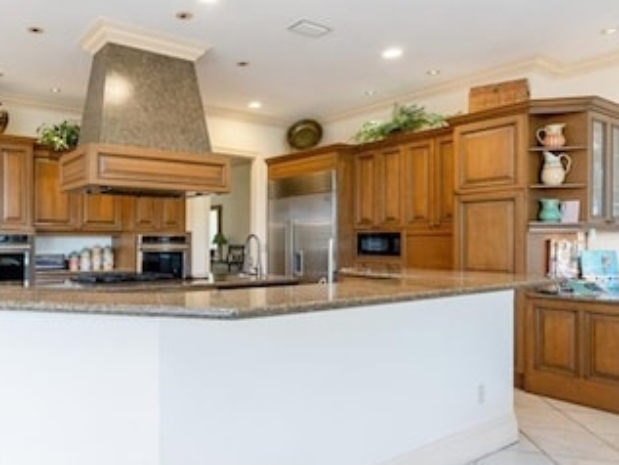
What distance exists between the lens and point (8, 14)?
3.23 metres

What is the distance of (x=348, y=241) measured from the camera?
6058 millimetres

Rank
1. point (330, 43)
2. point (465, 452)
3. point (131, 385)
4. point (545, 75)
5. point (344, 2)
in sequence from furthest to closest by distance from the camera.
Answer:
point (545, 75) > point (330, 43) > point (344, 2) > point (465, 452) > point (131, 385)

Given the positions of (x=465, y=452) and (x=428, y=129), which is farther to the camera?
(x=428, y=129)

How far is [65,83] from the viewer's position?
472cm

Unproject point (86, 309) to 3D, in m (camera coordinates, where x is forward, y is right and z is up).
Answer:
(1.44, -0.68, -0.24)

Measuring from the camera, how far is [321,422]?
7.27 feet

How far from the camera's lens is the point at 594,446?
3.44 metres

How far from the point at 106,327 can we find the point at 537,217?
3953 mm

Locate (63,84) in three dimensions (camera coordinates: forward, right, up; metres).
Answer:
(4.77, -2.50, 1.51)

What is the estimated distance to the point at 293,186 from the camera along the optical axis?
6.36 m

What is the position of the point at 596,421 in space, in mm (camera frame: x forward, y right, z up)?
(3941, 1827, -1269)

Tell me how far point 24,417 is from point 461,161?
419 cm

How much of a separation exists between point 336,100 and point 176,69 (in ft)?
8.26

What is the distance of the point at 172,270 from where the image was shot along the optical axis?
5753 mm

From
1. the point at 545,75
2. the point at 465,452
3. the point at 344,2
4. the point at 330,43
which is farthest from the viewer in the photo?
the point at 545,75

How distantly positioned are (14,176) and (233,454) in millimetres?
4020

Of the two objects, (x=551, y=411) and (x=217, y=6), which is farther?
(x=551, y=411)

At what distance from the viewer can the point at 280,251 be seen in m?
6.47

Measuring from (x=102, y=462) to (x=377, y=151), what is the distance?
4.74 metres

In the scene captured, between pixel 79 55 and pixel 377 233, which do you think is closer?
pixel 79 55

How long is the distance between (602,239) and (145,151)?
13.2ft

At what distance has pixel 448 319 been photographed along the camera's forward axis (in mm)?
2945
